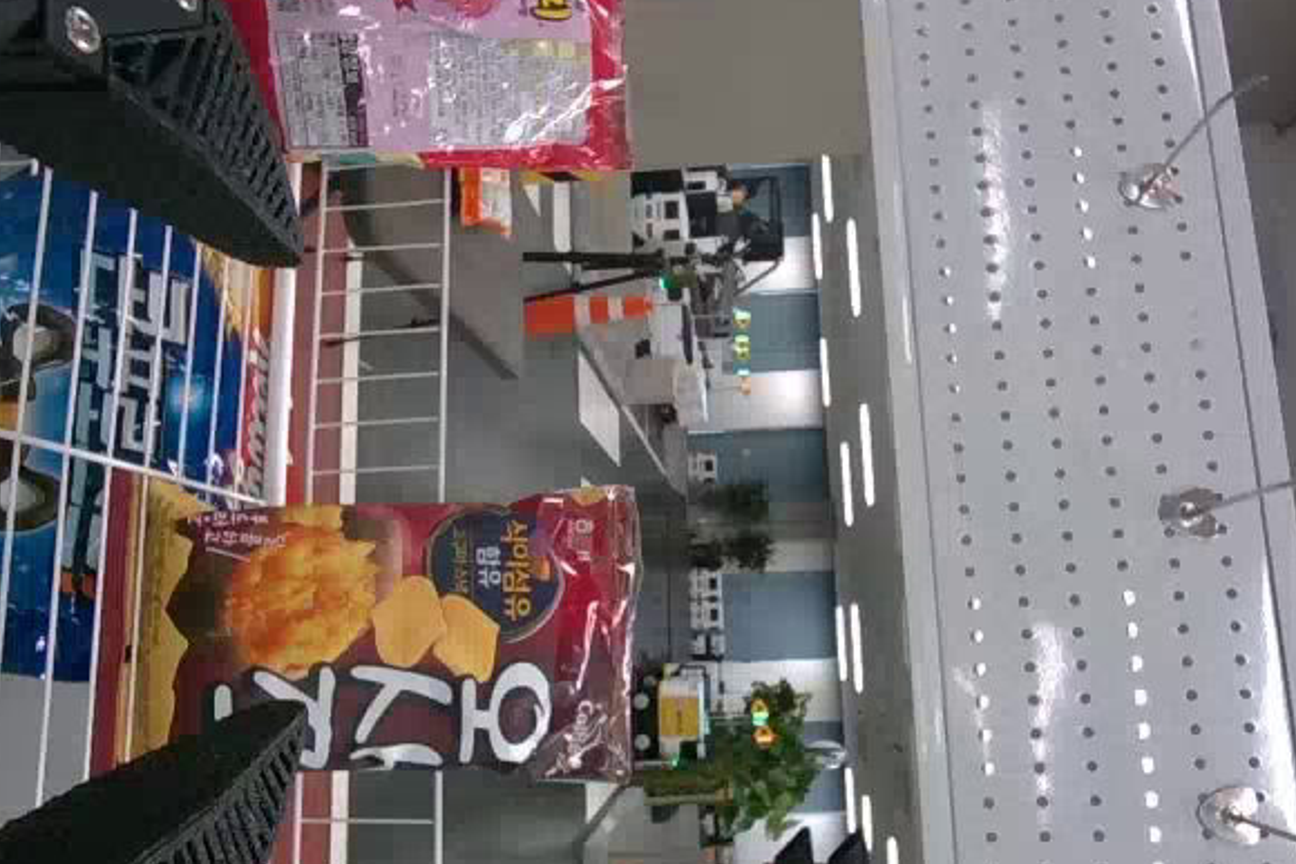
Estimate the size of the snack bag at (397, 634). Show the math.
Real size ≈ 21.3 cm
Edge pixels: (179, 634), (631, 634)
Size in the image = 631 - 179 = 452 px
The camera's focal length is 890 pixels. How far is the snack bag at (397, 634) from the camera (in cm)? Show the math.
Depth = focal length * real size / size in the image = 890 * 21.3 / 452 = 41.9 cm
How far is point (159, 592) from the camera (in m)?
0.375
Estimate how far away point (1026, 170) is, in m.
0.473
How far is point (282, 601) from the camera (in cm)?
38.3
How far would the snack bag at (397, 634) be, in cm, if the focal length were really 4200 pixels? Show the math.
Depth = focal length * real size / size in the image = 4200 * 21.3 / 452 = 197.9 cm
